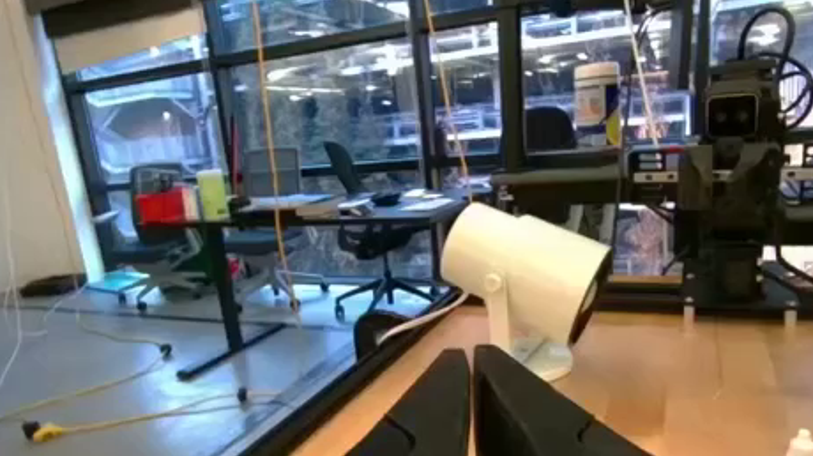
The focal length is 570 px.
**Is the large white cylinder near (x=531, y=274) on the gripper's right or left side? Tell me briefly.**
Looks like right.

**How far away does the large white cylinder near (x=531, y=274) sit from the point where this was shot? Tell me briefly.**
It's about 54.1 cm away.

